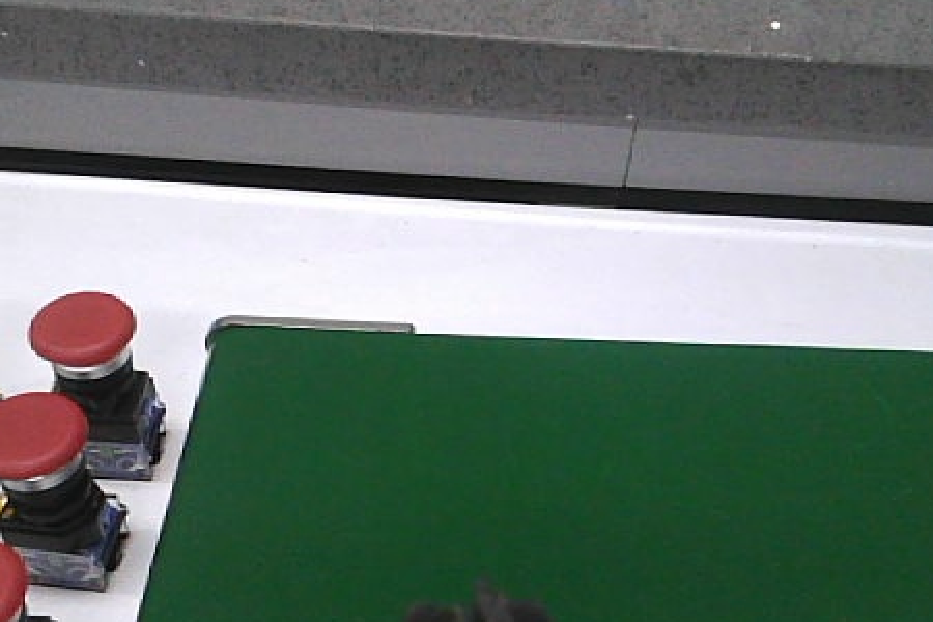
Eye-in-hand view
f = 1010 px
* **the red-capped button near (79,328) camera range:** 37.5 centimetres
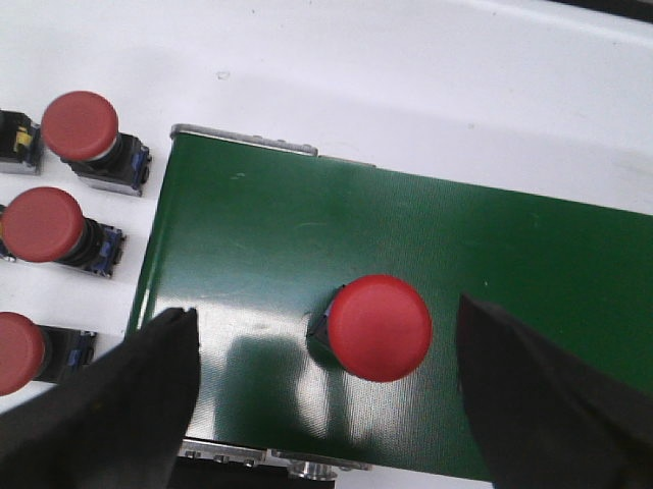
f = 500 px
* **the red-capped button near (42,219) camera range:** 24.4 centimetres
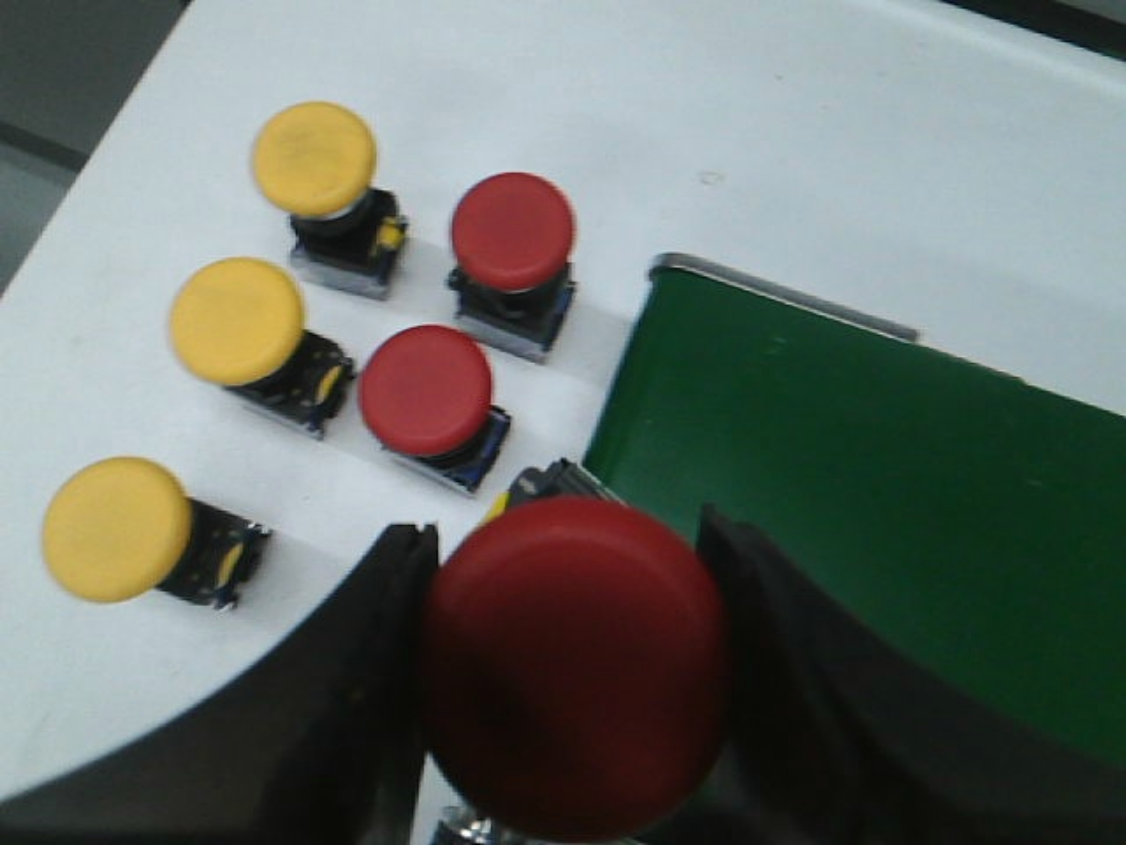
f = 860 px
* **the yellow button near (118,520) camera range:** 22.8 centimetres
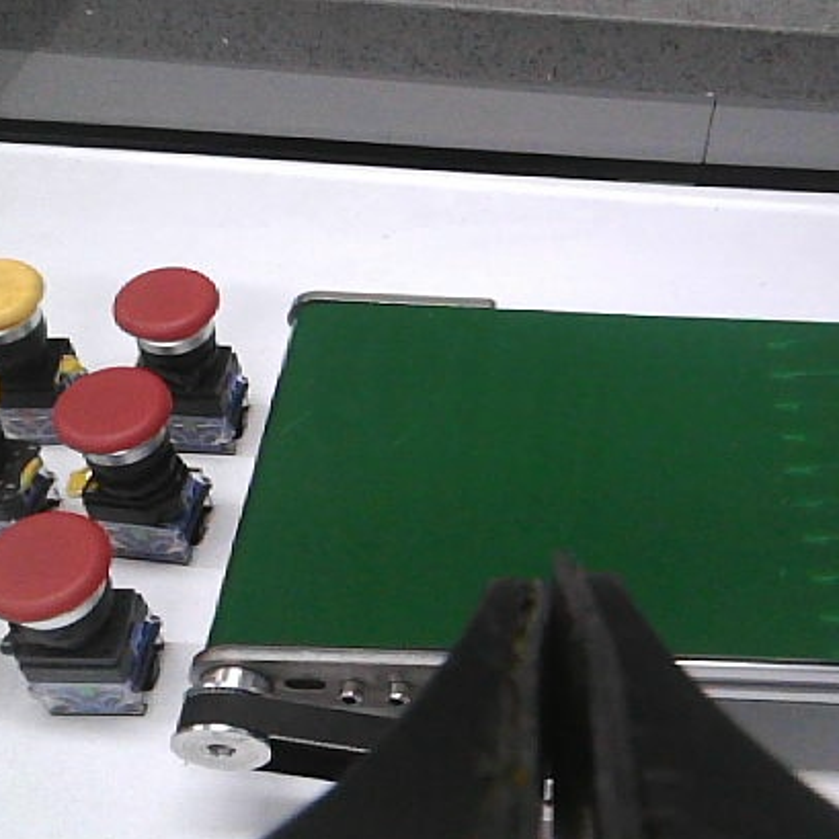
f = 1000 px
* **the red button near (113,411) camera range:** 33.9 centimetres
